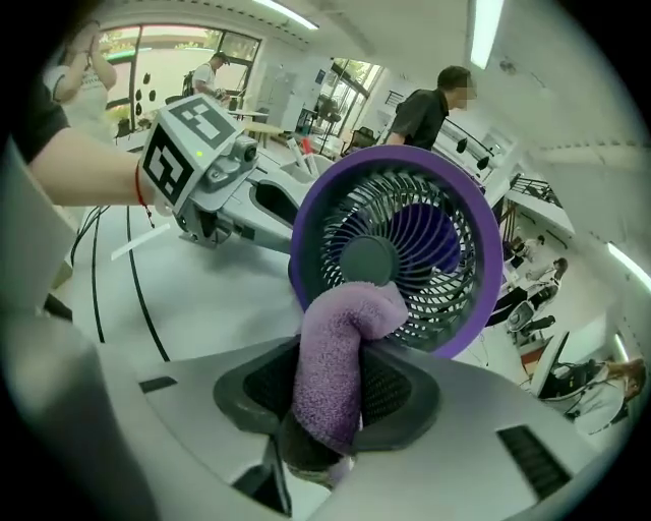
<question>I wonder if point (x=208, y=352) is further away from the camera than point (x=281, y=137).</question>
<answer>Nope.</answer>
<question>Work out how far point (x=215, y=172) is from the camera's viewpoint. Tell me briefly.</question>
<answer>110 millimeters.</answer>
<question>Which object has the greater depth, point (x=287, y=176) or point (x=246, y=157)? Answer in a sentence.</question>
<answer>Point (x=287, y=176) is the farther one.</answer>
<question>Give the depth of point (x=211, y=167) relative to the camera. Tell me briefly.</question>
<answer>106 millimeters or so.</answer>
